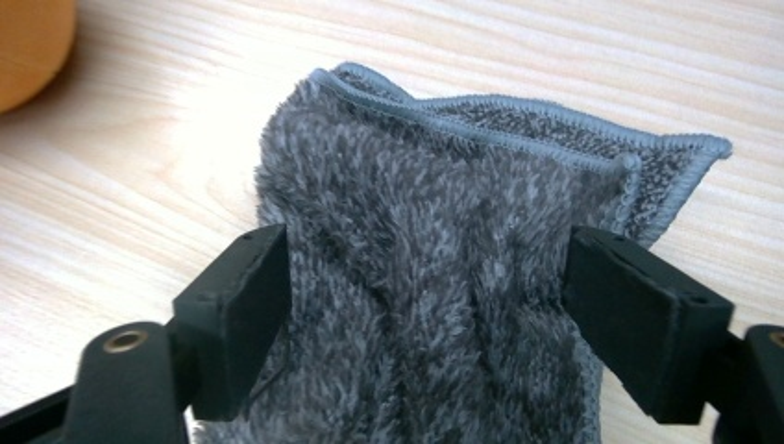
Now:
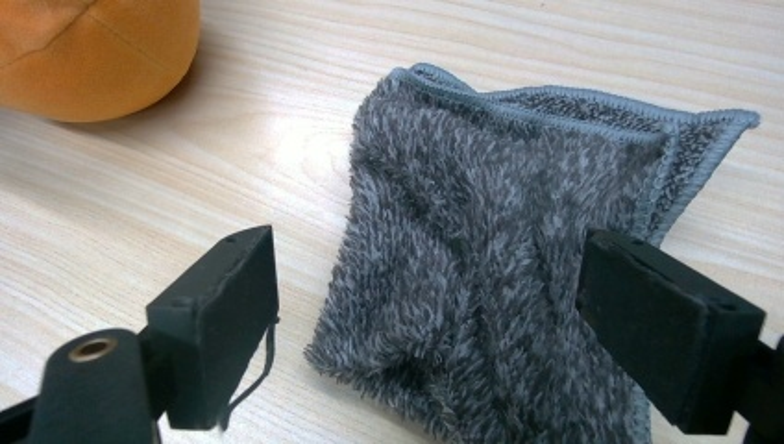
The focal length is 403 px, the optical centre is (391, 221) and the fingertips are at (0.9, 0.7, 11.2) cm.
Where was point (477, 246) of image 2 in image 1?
[400, 305]
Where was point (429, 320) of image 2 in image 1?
[340, 403]
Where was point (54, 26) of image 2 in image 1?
out of view
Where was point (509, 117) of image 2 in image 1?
[448, 133]
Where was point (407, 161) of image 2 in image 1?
[320, 194]
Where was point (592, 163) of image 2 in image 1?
[542, 194]
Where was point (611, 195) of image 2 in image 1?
[562, 235]
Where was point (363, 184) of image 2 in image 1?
[269, 217]
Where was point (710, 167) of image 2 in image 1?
[676, 206]
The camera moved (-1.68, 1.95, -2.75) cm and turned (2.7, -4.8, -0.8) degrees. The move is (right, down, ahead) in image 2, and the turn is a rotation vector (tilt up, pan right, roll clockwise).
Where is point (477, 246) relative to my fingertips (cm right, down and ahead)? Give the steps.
Match in image 1: (400, 305)
Lens distortion: small
Corrected for the turn = (400, 305) rotated by (-2.7, 4.8, 0.8) degrees = (433, 326)
Parallax in y = 326 - 246 = 80 px
Pixels from centre = 326 - 221 = 105 px
Depth = (focal length * move down - pixels from centre * move ahead) / parallax = (403 * 1.95 - 105 * (-2.75)) / 80 = (785.85 - (-288.75)) / 80 = 1074.6 / 80 = 13.4 cm
Right of the camera = (x - centre x) * depth / focal length = (477 - 391) * 13.4 / 403 = 2.9 cm
Down from the camera = (y - centre y) * depth / focal length = (246 - 221) * 13.4 / 403 = 0.8 cm
Offset = (right, down, depth) - fingertips = (2.9, 0.8, 13.4) - (0.9, 0.7, 11.2) = (2.0, 0.1, 2.2) cm
Would the fingertips close on that exact spot? no
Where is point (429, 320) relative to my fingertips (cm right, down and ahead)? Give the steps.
Match in image 1: (340, 403)
Lens distortion: small
Corrected for the turn = (340, 403) rotated by (-2.7, 4.8, 0.8) degrees = (371, 424)
Parallax in y = 424 - 320 = 104 px
Pixels from centre = 424 - 221 = 203 px
Depth = (focal length * move down - pixels from centre * move ahead) / parallax = (403 * 1.95 - 203 * (-2.75)) / 104 = (785.85 - (-558.25)) / 104 = 1344.1 / 104 = 12.9 cm
Right of the camera = (x - centre x) * depth / focal length = (429 - 391) * 12.9 / 403 = 1.2 cm
Down from the camera = (y - centre y) * depth / focal length = (320 - 221) * 12.9 / 403 = 3.2 cm
Offset = (right, down, depth) - fingertips = (1.2, 3.2, 12.9) - (0.9, 0.7, 11.2) = (0.3, 2.5, 1.7) cm
Would the fingertips close on that exact spot? no
